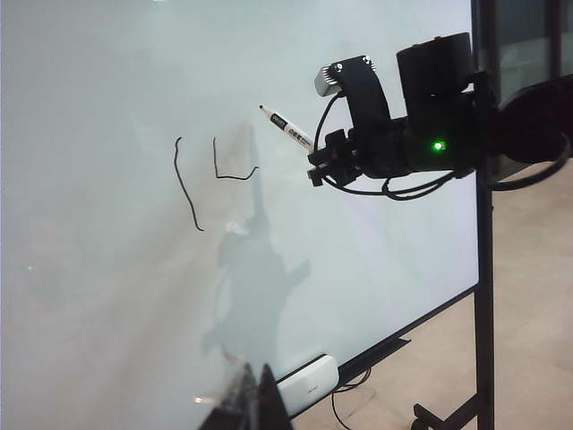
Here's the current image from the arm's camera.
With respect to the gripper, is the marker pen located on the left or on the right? Right.
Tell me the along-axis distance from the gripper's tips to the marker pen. 17.0in.
